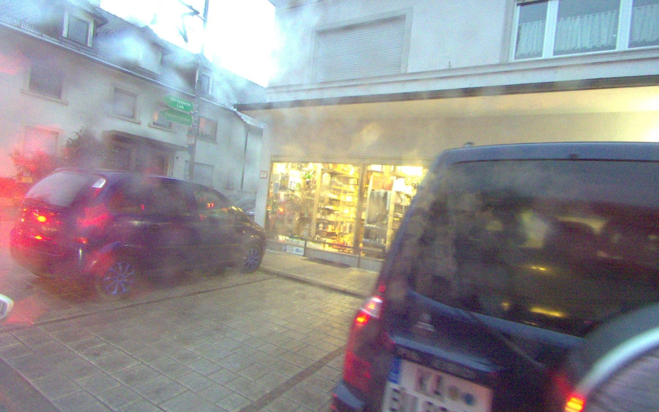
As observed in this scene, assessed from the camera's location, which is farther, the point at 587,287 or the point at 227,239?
the point at 227,239

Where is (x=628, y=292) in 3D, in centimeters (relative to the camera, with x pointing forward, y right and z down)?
(163, 143, 36)

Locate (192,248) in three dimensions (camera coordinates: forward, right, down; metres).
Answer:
(5.11, -2.09, 0.49)

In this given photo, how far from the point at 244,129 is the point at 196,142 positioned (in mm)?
14424

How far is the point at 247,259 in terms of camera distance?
21.0 ft

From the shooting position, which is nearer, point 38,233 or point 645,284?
point 645,284

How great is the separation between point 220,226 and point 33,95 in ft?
46.8

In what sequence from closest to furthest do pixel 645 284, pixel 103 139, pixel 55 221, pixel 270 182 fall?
pixel 645 284, pixel 55 221, pixel 270 182, pixel 103 139

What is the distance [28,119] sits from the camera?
1395 centimetres

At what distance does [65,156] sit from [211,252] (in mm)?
13340

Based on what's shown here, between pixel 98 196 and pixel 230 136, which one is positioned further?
pixel 230 136

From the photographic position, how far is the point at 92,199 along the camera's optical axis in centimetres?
398

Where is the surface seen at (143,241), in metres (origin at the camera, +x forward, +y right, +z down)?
(4.40, -2.43, 0.33)

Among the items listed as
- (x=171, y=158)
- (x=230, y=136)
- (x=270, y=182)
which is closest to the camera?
(x=270, y=182)

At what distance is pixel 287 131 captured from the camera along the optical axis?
944 centimetres

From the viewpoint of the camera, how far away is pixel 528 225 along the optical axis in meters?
1.35

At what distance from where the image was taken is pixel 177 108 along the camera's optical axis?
24.2ft

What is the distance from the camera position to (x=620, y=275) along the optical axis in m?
1.71

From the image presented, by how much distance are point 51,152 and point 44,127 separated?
1.04 metres

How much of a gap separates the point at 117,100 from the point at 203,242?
51.1 feet

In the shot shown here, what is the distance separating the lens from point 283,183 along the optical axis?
9500mm

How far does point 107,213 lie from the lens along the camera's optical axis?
4.06m

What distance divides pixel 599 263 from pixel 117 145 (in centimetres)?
1962
